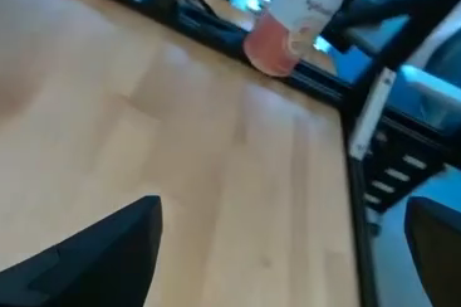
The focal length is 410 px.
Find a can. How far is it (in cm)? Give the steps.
Pixel: (307, 0)
Edges: (271, 1), (318, 34)
Size in the image = √((318 − 271)² + (34 − 1)²) = 57 px
Actual size ≈ 6.3 cm
Depth = focal length × actual size / size in the image = 410 × 6.3 / 57 = 45.3 cm
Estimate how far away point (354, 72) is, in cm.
80.3
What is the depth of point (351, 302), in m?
0.465
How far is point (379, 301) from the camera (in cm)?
48.4
